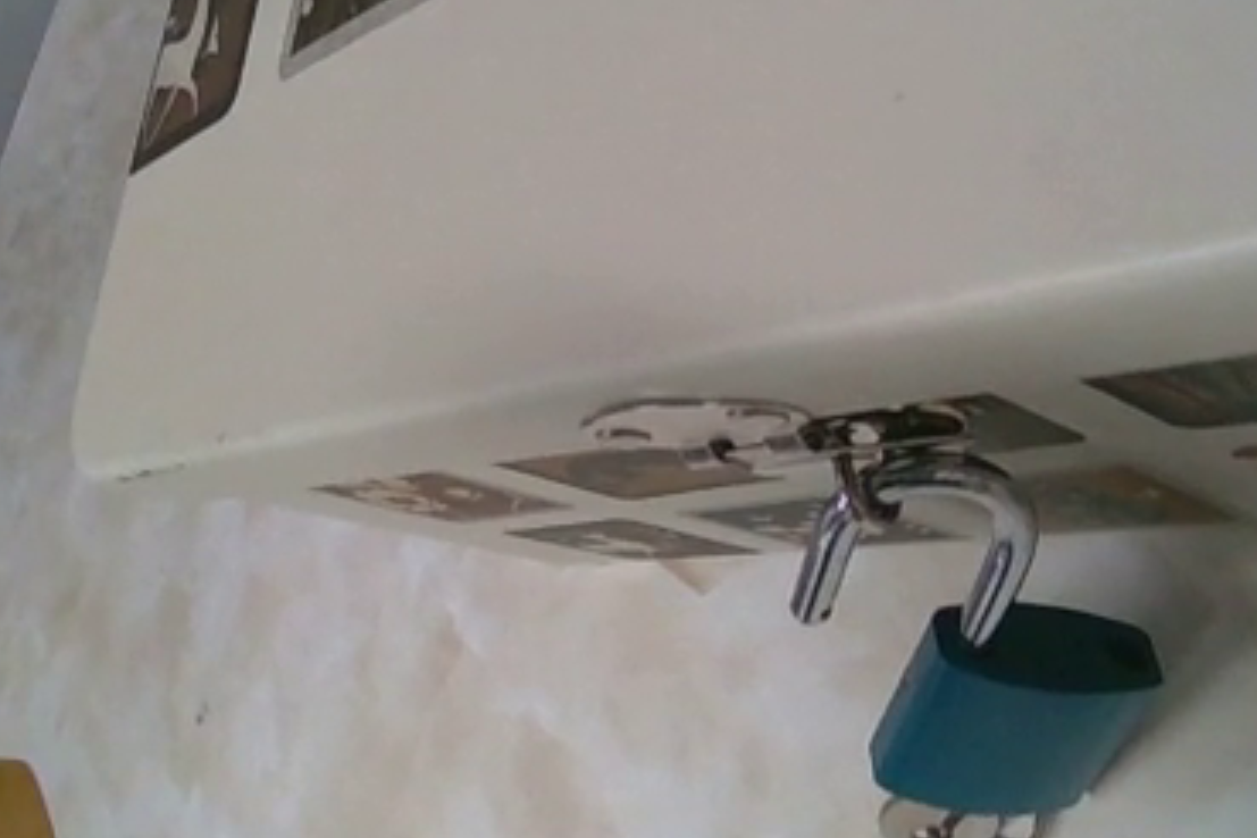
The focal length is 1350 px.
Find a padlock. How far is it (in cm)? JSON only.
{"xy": [999, 730], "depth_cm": 13.6}
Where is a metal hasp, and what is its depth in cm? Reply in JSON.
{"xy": [870, 492], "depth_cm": 12.2}
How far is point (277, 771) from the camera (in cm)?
28.5
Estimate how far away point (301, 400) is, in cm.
14.0
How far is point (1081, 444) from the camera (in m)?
0.115
